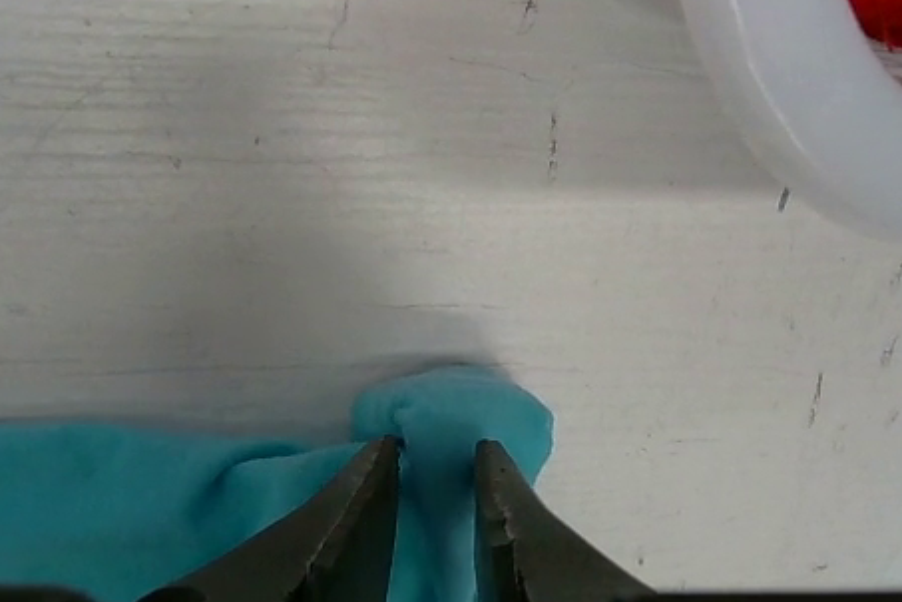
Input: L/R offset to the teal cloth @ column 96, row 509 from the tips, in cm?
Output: 6.9 left
